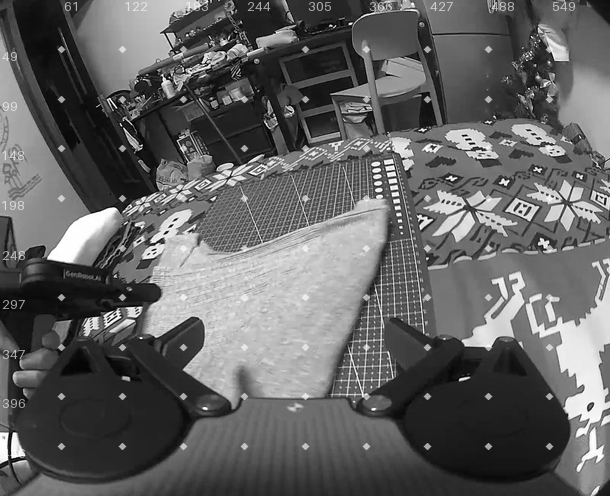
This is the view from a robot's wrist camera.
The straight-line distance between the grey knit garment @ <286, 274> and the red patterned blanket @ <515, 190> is 27 cm.
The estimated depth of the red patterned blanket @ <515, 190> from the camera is 24 cm.
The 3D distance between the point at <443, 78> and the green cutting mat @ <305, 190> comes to 140 cm.
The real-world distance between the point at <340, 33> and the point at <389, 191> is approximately 141 cm.
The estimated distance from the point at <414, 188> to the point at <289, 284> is 19 cm.
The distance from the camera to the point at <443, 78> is 116 cm.
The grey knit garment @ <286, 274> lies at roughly 25 cm from the camera.
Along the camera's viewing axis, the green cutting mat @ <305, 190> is 38 cm out.
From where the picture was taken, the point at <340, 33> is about 118 cm away.
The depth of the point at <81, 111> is 197 cm.
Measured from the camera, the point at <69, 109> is 196 cm away.
